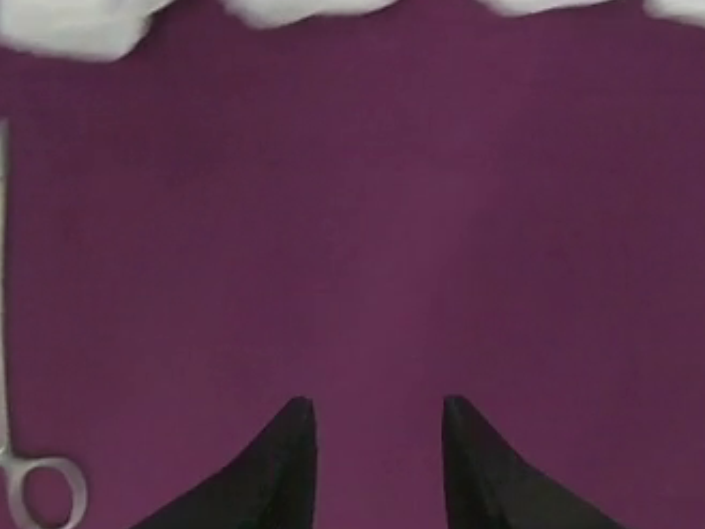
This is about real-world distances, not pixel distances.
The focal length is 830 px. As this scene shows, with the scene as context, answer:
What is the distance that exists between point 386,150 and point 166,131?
0.073 m

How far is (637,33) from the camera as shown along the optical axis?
0.936 ft

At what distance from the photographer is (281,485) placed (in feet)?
0.336

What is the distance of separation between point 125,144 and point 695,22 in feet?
0.651

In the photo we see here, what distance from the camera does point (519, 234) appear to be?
11.40 inches

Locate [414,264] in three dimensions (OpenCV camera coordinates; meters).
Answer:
(0.022, 0.000, 0.288)

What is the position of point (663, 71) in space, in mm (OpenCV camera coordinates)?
(108, -67, 287)

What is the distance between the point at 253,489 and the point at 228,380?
0.190 m

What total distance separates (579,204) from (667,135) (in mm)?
39

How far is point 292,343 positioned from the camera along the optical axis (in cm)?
28.8

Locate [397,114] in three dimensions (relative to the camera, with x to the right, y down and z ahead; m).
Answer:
(0.015, -0.050, 0.283)

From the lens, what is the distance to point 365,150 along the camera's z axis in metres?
0.284

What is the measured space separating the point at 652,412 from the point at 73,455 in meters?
0.207

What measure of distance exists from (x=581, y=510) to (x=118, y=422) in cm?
22.1

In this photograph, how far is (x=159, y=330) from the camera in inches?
11.19

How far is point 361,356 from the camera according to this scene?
29.0cm

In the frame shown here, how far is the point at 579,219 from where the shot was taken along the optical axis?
29.0cm

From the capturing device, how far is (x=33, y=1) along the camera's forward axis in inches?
10.16
